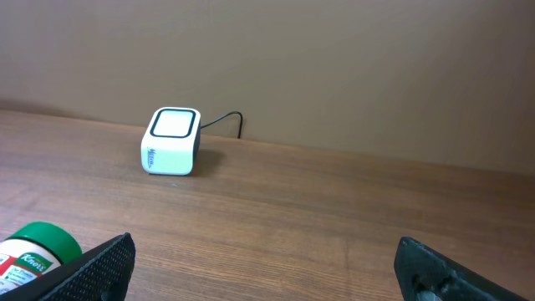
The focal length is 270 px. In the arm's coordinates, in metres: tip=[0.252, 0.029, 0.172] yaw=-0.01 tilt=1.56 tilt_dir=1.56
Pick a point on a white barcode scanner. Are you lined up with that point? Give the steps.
White barcode scanner: at (171, 138)
Spot straight below the gripper: below the image
Gap right in the image ≈ -0.155 m
Gap up in the image ≈ 0.362 m
Image right, in the arm's axes = (cos(yaw), sin(yaw)) = (cos(-0.01), sin(-0.01)) = (1.000, -0.010)
Image up, in the arm's axes = (-sin(yaw), cos(yaw)) = (0.010, 1.000)
Move = gap right * image right + gap up * image up = -0.155 * (1.000, -0.010) + 0.362 * (0.010, 1.000) = (-0.151, 0.364) m
New position = tip + move = (0.252, 0.029) + (-0.151, 0.364) = (0.101, 0.393) m
Distance to move = sqrt((-0.151)^2 + 0.364^2) = 0.394 m
Lined up (within 0.02 m)? 0.394 >= 0.02, so no
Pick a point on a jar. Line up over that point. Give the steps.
Jar: at (42, 247)
Spot straight below the gripper: below the image
Gap right in the image ≈ -0.193 m
Gap up in the image ≈ 0.111 m
Image right, in the arm's axes = (cos(yaw), sin(yaw)) = (cos(-0.01), sin(-0.01)) = (1.000, -0.010)
Image up, in the arm's axes = (-sin(yaw), cos(yaw)) = (0.010, 1.000)
Move = gap right * image right + gap up * image up = -0.193 * (1.000, -0.010) + 0.111 * (0.010, 1.000) = (-0.192, 0.113) m
New position = tip + move = (0.252, 0.029) + (-0.192, 0.113) = (0.060, 0.142) m
Distance to move = sqrt((-0.192)^2 + 0.113^2) = 0.223 m
Already lined up (within 0.02 m)? 0.223 >= 0.02, so no
